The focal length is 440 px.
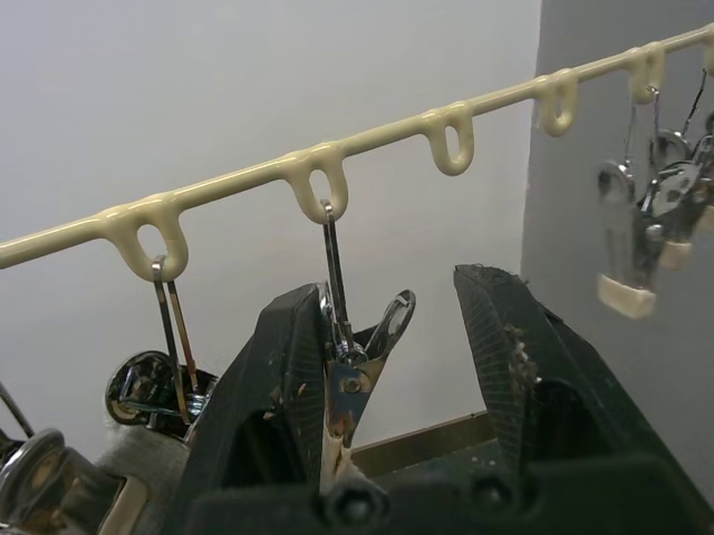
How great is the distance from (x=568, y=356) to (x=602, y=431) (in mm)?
12

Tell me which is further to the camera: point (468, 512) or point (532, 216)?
point (532, 216)

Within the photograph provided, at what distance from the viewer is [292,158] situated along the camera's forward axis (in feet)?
0.313

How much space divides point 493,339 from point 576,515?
3.3 centimetres

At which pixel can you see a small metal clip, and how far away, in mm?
(351, 357), 113 mm

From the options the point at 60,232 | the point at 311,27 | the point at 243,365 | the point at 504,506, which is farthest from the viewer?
the point at 311,27

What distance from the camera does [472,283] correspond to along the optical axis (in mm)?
94

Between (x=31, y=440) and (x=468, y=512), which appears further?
(x=31, y=440)

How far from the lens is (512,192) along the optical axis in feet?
2.492

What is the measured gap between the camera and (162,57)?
569 mm

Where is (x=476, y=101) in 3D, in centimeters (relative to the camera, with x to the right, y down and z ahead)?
(3.5, -4.9, 12.9)

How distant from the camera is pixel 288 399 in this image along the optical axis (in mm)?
68

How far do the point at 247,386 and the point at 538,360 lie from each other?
0.151 ft

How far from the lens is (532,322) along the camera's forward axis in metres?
0.075

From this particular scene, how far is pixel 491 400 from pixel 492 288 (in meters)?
0.021

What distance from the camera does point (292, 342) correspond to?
0.255ft

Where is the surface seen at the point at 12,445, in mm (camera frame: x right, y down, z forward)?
(-71, 36, 89)

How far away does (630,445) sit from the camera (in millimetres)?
61
